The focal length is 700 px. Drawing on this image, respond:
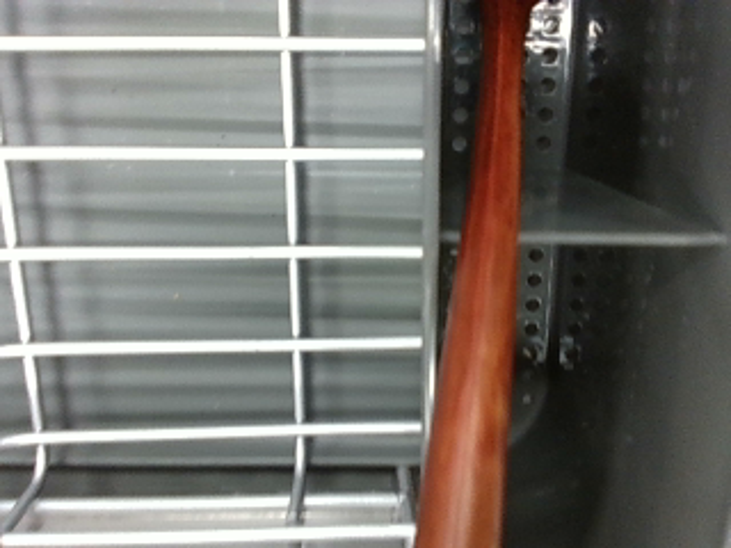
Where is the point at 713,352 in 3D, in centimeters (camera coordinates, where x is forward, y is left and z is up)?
(12.6, -6.0, -1.4)

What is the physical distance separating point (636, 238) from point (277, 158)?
11.9 centimetres

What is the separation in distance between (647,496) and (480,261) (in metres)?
0.083

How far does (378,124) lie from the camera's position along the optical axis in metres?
0.216

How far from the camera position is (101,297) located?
234 millimetres

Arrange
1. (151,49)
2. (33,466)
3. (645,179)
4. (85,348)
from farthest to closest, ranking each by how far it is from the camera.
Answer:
(33,466) → (85,348) → (151,49) → (645,179)

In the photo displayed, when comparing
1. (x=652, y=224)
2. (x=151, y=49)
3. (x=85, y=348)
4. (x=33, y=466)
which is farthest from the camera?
(x=33, y=466)

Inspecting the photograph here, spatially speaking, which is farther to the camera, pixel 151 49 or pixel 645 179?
pixel 151 49

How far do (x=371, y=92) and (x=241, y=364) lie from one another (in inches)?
3.98

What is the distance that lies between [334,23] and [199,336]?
0.111m

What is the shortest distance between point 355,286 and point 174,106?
0.080 metres

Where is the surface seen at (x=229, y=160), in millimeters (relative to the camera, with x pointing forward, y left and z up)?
(221, 47, 35)

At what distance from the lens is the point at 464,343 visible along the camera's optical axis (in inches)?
3.79

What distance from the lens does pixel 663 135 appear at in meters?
0.146

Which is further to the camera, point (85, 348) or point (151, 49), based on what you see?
point (85, 348)

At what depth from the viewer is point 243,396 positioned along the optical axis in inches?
9.59

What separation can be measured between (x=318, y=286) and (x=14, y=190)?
0.101 meters

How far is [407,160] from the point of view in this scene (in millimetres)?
220

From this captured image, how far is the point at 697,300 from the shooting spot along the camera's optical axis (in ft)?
0.433

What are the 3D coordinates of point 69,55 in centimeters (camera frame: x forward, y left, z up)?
(21.2, 9.3, 6.5)

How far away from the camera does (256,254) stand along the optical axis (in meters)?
0.213

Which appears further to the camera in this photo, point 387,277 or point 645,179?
point 387,277

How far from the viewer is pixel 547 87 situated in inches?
7.72
